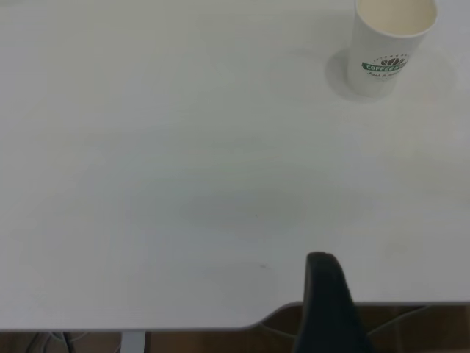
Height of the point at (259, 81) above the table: 0.0 cm
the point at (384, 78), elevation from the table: 4.2 cm
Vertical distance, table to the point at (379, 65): 6.8 cm
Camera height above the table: 47.7 cm
